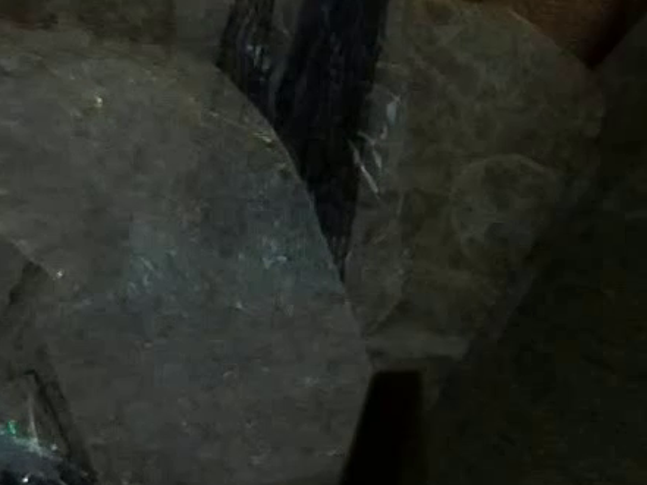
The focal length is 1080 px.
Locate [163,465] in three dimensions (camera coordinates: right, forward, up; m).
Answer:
(-0.059, 0.428, -0.086)

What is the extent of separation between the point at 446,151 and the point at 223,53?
0.094 meters

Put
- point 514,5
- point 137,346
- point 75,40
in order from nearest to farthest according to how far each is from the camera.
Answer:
1. point 75,40
2. point 137,346
3. point 514,5

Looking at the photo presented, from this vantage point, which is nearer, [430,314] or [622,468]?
[622,468]

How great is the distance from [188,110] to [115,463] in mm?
137

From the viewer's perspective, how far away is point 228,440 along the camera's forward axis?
0.431 meters

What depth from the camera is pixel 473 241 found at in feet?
1.434

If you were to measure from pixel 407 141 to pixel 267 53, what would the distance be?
6.3 cm

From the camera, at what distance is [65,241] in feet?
1.325

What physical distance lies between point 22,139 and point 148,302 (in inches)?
2.89

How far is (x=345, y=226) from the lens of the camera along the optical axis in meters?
0.412

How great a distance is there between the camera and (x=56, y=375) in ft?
1.369

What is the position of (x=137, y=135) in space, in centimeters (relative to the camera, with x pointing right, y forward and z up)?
(-6.2, 38.9, 3.7)

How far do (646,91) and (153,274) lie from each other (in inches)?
7.90

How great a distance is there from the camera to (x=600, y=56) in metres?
1.001

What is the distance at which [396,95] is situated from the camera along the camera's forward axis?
407 millimetres

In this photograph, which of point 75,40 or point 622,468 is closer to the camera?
point 622,468

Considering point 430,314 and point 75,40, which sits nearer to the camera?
point 75,40

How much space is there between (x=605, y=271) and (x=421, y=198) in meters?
0.088

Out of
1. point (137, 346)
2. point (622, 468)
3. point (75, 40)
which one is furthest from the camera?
point (137, 346)

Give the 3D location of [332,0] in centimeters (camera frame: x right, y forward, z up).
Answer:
(0.4, 39.3, 8.7)

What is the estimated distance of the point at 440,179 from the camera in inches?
16.97

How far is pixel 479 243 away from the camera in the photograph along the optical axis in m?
0.437
